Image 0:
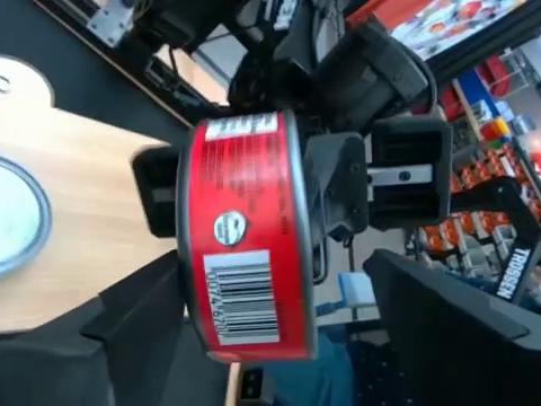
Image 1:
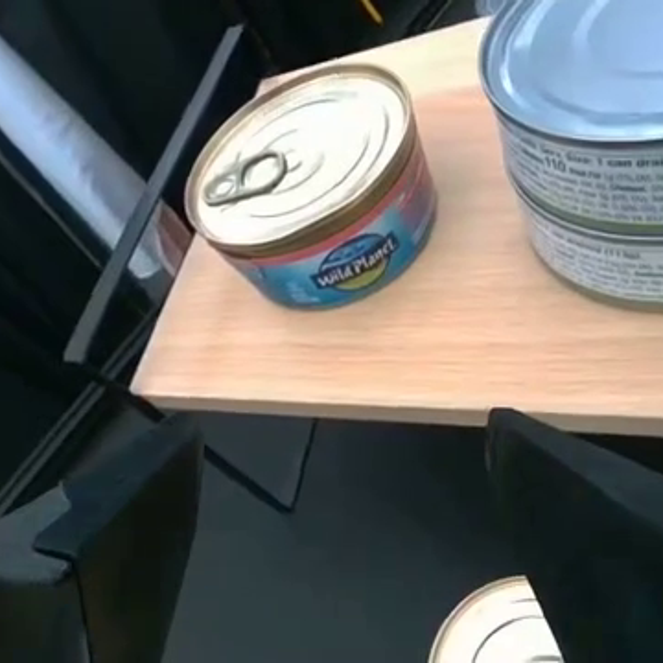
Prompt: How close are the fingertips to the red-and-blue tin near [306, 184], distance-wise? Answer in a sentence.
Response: Measured at the fingertips, my distance to the red-and-blue tin near [306, 184] is 10.9 cm.

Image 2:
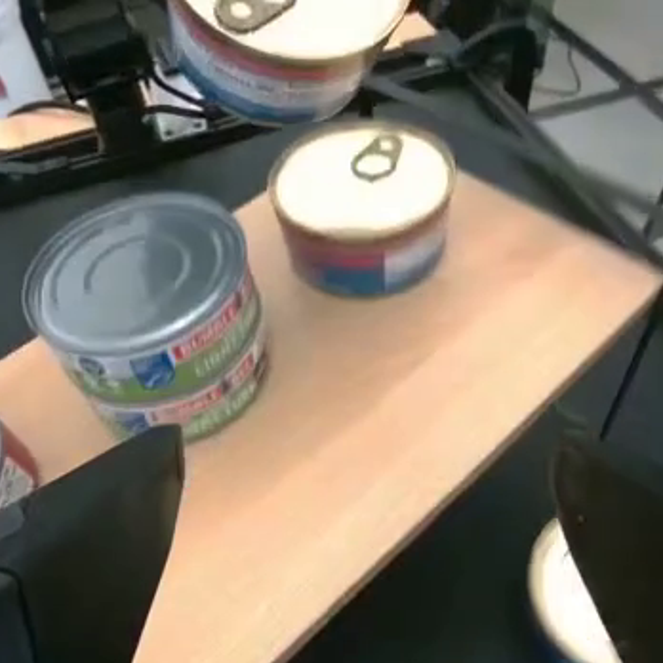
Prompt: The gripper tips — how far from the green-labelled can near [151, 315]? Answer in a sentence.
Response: The straight-line distance between the gripper tips and the green-labelled can near [151, 315] is 12.7 cm.

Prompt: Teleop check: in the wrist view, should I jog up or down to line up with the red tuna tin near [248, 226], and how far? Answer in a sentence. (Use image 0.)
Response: In the wrist camera image, the vertical offset of the red tuna tin near [248, 226] from the gripper's pointing line is 2.0 cm up.

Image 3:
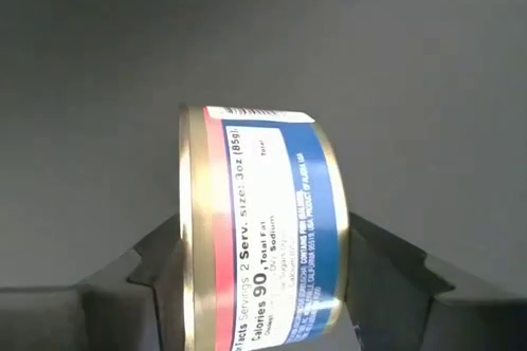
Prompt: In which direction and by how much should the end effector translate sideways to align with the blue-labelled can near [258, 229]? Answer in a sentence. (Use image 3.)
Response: The sideways correction needed to align the end effector with the blue-labelled can near [258, 229] is 0.6 cm left.

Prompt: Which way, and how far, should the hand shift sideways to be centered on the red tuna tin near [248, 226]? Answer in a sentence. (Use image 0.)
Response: I need to move sideways to line up with the red tuna tin near [248, 226], and the move is 0.9 cm left.

